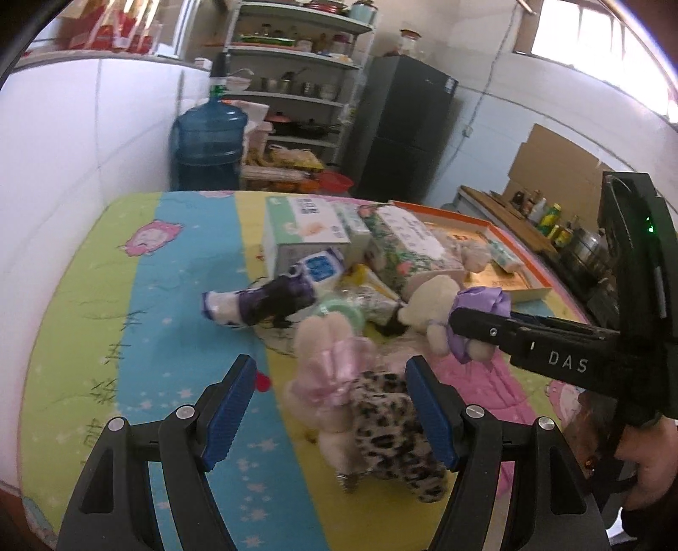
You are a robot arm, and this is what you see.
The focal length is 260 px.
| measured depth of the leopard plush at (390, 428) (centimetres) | 12.0 |
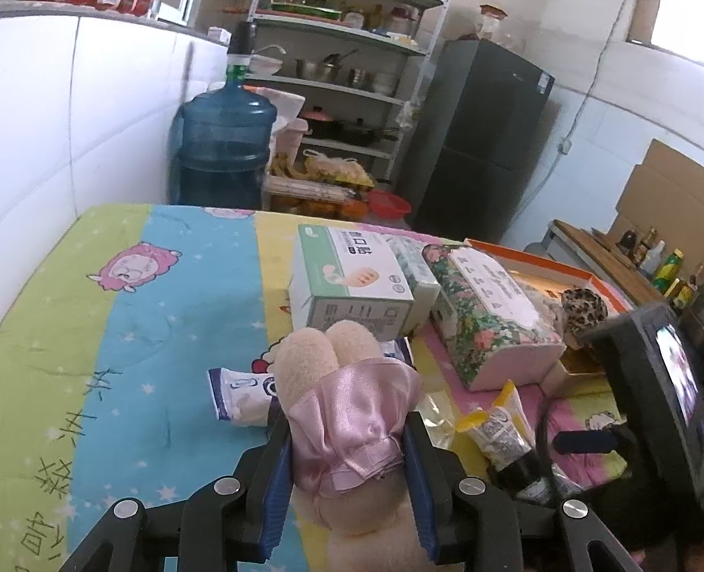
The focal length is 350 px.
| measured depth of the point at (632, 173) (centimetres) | 128.6 |
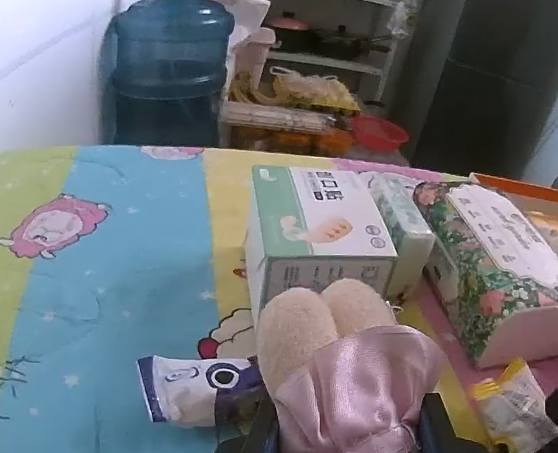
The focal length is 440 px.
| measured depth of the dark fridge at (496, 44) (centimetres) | 170.7 |
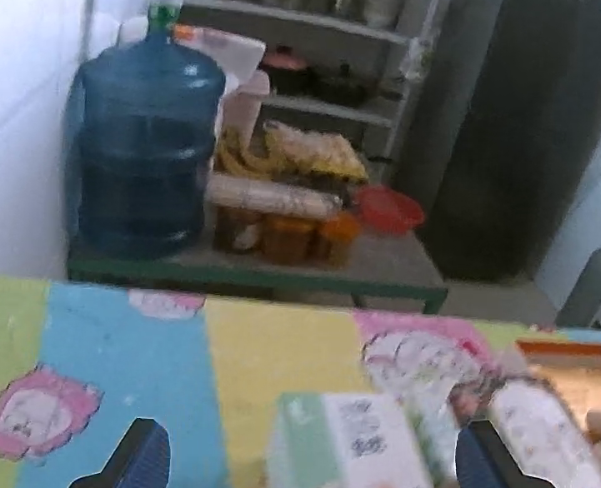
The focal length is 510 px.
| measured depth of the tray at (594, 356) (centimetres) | 44.2 |
